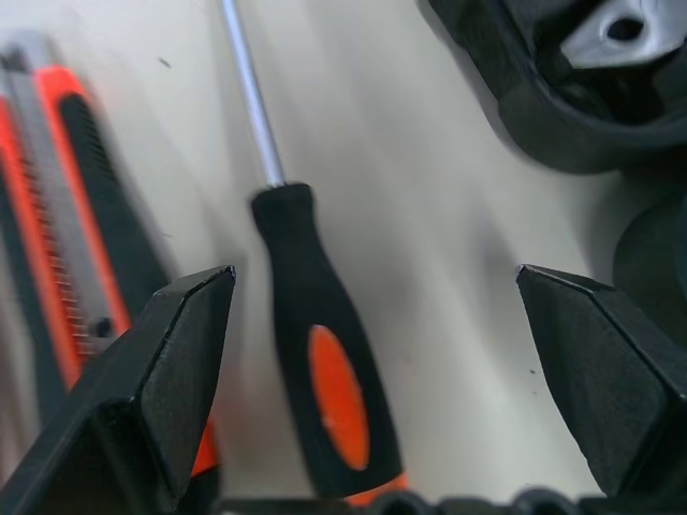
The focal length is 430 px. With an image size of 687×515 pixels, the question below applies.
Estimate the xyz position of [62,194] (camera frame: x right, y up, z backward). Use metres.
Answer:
(-0.077, 0.018, -0.116)

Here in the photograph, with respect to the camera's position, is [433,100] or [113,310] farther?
[433,100]

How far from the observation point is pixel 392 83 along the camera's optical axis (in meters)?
0.131

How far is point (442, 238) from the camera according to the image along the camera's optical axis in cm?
12.2

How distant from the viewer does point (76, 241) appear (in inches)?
4.42

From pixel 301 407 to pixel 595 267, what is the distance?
8.9 centimetres

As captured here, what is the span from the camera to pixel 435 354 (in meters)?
0.115

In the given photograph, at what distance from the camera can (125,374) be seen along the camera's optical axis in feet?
0.196

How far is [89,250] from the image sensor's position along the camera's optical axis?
11.1 centimetres

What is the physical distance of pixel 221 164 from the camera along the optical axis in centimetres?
12.4

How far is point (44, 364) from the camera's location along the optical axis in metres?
0.105

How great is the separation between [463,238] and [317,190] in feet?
0.145

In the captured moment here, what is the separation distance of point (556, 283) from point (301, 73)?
0.096 meters

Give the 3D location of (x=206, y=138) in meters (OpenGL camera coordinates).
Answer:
(-0.040, 0.036, -0.126)

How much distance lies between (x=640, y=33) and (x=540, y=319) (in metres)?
0.088

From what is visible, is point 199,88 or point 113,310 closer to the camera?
point 113,310

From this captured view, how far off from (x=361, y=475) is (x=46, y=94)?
13.5 cm

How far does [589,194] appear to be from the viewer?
124mm

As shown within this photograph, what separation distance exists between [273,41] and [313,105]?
26 mm

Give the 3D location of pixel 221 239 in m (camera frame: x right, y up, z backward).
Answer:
(-0.033, 0.005, -0.119)
